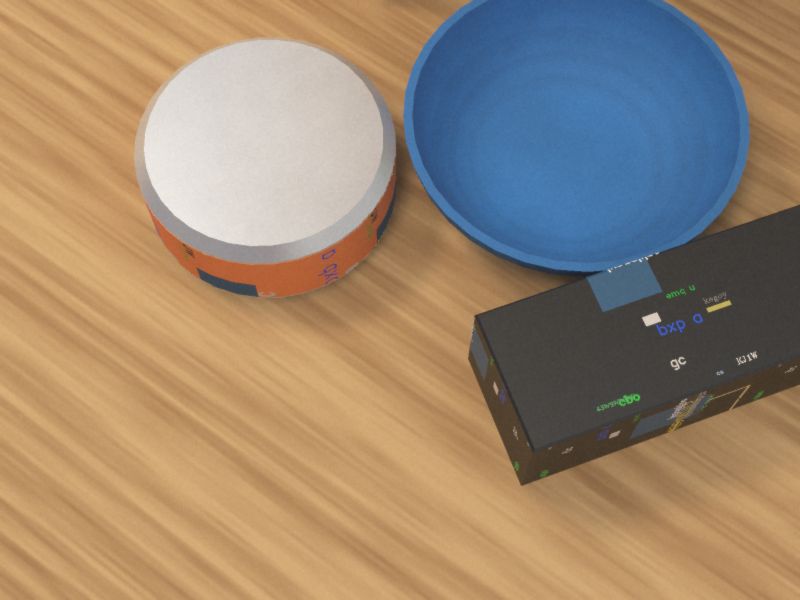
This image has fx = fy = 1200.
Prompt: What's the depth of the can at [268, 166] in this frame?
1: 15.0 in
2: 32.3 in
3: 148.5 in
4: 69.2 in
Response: 1: 15.0 in

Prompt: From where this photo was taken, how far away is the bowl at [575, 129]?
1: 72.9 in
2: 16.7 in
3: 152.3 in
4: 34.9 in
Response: 2: 16.7 in

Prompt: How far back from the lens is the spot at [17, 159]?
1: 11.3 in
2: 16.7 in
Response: 2: 16.7 in

